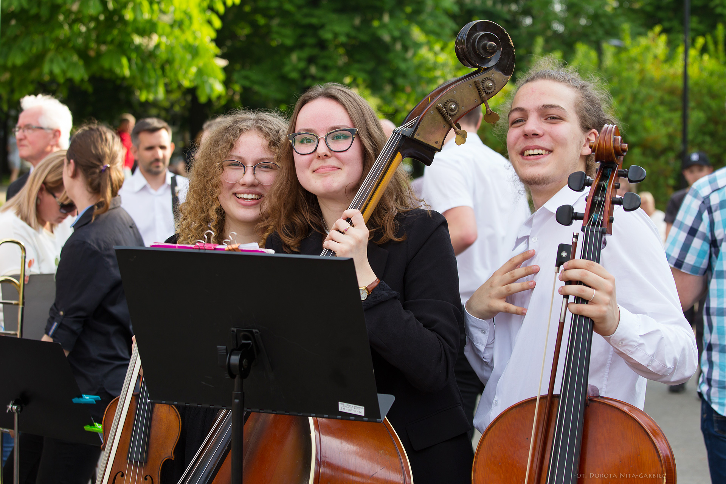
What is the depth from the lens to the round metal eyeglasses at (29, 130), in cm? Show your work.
Opposite edges: (14, 135), (52, 128)
Real span across the view ≈ 26.5 cm
Apparent span = √((52 - 14)² + (135 - 128)²) = 39 px
Focal length ≈ 610 px
Depth = focal length · real span / apparent span = 610 · 26.5 / 39 = 414.5 cm
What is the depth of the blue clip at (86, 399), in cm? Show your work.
Opposite edges: (72, 398), (100, 399)
Real span across the view ≈ 10.0 cm
Apparent span = √((100 - 72)² + (399 - 398)²) = 28 px
Depth = focal length · real span / apparent span = 610 · 10.0 / 28 = 217.9 cm
